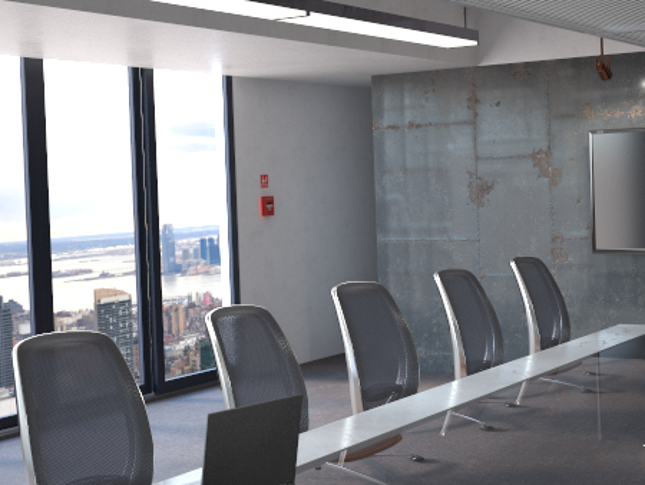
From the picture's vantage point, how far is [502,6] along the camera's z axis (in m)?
5.15

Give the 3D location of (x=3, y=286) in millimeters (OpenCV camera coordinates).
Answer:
(-2160, 296, 8571)

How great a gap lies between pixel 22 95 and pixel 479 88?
379 centimetres

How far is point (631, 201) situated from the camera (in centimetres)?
971

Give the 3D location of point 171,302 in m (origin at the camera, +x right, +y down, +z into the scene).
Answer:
(-1.19, 0.47, 10.02)

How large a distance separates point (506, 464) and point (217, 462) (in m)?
0.99

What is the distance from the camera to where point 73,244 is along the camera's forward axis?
9.16m

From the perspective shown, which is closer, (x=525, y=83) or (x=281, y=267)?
(x=525, y=83)

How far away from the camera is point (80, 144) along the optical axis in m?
9.23

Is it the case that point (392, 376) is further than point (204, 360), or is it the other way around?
point (204, 360)

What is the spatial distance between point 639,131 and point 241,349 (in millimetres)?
5713

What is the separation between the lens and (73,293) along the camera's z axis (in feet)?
30.0

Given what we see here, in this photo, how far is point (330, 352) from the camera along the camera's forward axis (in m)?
12.0

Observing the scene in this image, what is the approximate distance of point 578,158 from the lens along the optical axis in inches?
395

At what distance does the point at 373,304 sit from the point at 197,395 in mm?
4442

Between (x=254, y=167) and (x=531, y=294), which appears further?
(x=254, y=167)

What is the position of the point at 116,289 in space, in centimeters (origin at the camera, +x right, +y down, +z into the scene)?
(-155, 35, 956)

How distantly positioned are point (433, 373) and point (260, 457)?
7280 mm

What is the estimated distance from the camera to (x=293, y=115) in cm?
1148

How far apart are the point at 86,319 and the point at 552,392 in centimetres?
488

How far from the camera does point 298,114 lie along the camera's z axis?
37.9 feet

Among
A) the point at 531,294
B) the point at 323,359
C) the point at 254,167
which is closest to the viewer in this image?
the point at 531,294

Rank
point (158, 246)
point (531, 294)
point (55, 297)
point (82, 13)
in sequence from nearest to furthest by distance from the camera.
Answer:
point (82, 13), point (531, 294), point (55, 297), point (158, 246)
